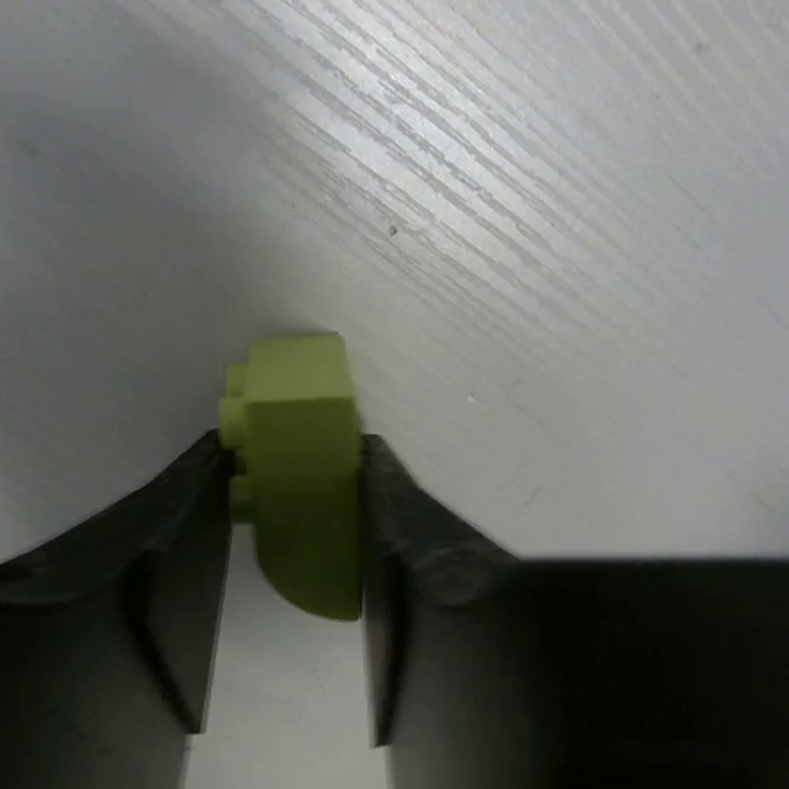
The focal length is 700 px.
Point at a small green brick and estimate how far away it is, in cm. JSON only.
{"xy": [289, 417], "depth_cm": 12.0}
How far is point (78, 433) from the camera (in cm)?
14.6
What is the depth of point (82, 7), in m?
0.119
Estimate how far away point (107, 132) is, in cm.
12.6
